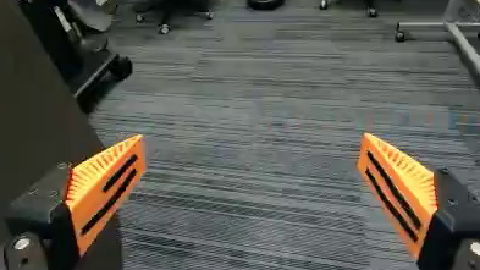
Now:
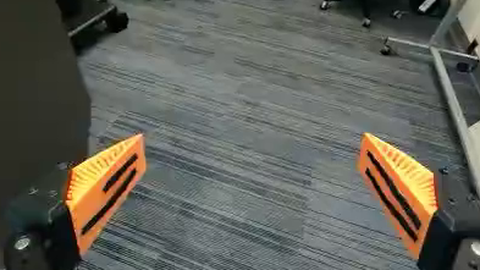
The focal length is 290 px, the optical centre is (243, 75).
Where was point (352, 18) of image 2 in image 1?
[356, 11]
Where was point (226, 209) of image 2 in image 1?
[280, 249]
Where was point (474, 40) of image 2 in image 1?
out of view
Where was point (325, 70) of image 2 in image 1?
[343, 71]
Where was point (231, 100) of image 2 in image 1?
[254, 125]
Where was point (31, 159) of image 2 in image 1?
hidden
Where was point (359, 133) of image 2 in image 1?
[398, 132]
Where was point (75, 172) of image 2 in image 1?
on the gripper
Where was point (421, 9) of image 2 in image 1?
out of view
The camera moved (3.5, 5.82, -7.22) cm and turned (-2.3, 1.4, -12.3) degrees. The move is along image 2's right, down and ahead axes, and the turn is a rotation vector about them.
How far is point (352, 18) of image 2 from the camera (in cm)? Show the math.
Match in image 1: (356, 11)
Lens distortion: small
With the camera's turn undone = (356, 11) rotated by (2.3, -1.4, 12.3) degrees = (361, 24)
Shift in x = 361 − 352 = 9 px, too small to triangulate
Estimated depth ≈ 223.7 cm
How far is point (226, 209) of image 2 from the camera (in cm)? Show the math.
Match in image 1: (280, 249)
Lens distortion: small
With the camera's turn undone = (280, 249) rotated by (2.3, -1.4, 12.3) degrees = (236, 236)
Shift in y = 236 − 209 = 27 px
Pixels from centre = 236 − 75 = 161 px
Depth = (focal length × move down − pixels from centre × move ahead) / shift = (290 × 5.82 − 161 × (-7.22)) / 27 = (1687.8 − (-1162.42)) / 27 = 2850.22 / 27 = 105.6 cm
